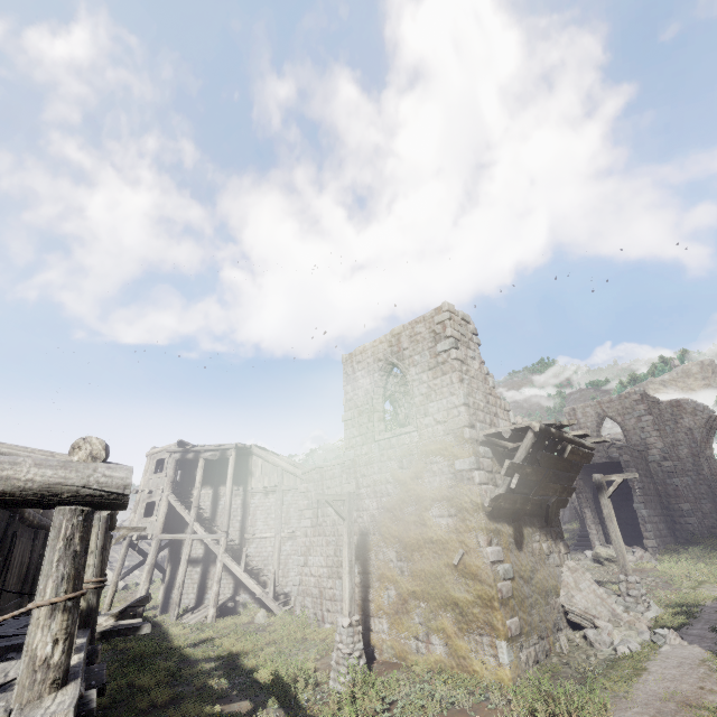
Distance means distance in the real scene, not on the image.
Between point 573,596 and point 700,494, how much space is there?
20352mm

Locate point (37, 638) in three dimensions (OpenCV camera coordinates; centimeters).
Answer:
(-330, 287, 369)

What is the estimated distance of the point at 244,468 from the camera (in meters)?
25.9

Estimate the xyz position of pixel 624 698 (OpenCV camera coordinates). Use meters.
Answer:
(5.71, 7.30, 7.70)

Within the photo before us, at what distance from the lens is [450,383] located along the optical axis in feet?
40.8

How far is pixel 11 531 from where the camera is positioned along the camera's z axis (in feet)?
29.1

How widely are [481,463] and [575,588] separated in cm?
582

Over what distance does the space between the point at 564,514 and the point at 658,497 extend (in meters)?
37.4

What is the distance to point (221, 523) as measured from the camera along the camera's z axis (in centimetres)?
2447

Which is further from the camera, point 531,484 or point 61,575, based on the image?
point 531,484

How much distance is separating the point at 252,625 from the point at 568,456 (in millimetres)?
17848

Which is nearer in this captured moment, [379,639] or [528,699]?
[528,699]

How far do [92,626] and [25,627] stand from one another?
2.93 meters

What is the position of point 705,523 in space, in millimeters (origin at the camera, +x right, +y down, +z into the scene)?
(23061, 10990, 23844)

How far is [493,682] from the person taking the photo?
8812 millimetres

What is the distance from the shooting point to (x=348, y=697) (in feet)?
30.3

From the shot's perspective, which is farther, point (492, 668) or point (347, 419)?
point (347, 419)

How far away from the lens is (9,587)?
10.2 meters

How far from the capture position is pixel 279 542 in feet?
75.4

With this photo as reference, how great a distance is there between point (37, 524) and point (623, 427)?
117 ft

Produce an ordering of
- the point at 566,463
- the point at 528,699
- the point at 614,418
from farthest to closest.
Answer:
the point at 614,418
the point at 566,463
the point at 528,699

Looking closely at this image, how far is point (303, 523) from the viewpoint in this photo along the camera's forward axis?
18.0 metres

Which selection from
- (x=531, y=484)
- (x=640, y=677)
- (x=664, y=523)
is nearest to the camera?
(x=640, y=677)
